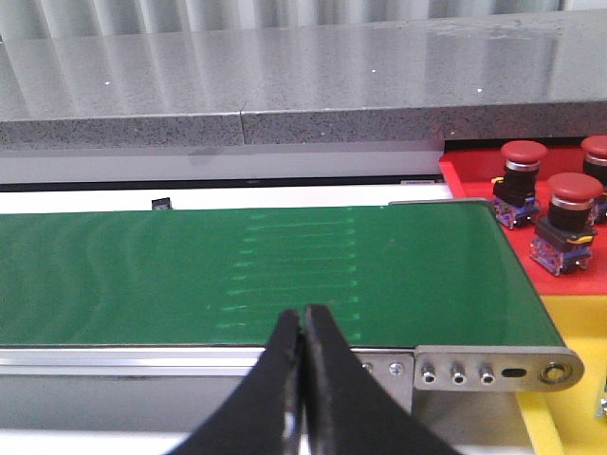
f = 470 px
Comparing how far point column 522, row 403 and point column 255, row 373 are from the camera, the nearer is point column 255, row 373.
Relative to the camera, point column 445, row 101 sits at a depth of 19.5 in.
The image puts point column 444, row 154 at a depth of 20.6 in.
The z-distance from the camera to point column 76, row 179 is 23.2 in.
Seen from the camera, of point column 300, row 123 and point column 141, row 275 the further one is point column 300, row 123.
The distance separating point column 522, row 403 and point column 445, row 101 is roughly 13.0 in.
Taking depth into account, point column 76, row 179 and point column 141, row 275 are 13.3 in apart.
